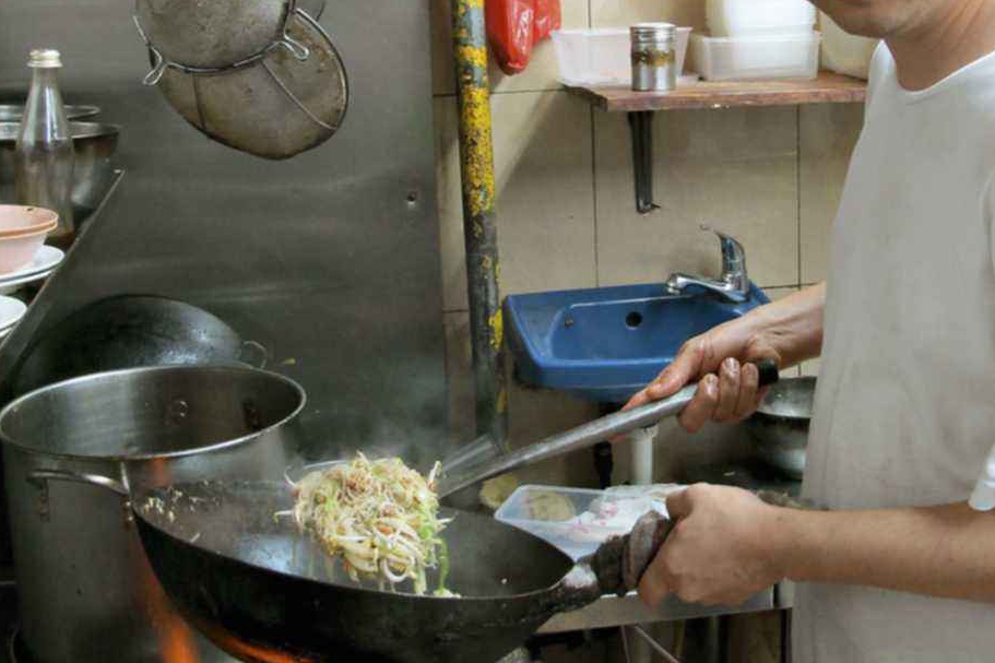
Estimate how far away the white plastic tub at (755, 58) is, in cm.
313.5
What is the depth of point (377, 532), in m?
1.69
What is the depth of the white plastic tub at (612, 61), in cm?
315.8
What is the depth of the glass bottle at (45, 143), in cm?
206.4
